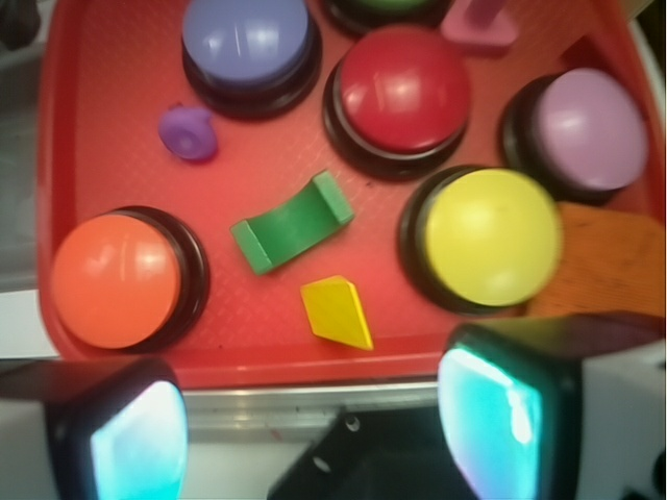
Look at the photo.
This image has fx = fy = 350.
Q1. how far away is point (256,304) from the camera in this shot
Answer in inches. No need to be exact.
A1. I'd estimate 8 inches.

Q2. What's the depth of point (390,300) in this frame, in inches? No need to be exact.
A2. 8 inches or so.

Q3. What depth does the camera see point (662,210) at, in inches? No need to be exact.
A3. 8 inches or so.

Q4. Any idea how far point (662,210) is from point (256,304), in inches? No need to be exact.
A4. About 11 inches apart.

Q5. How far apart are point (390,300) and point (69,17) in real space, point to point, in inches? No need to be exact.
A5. Looks like 11 inches.

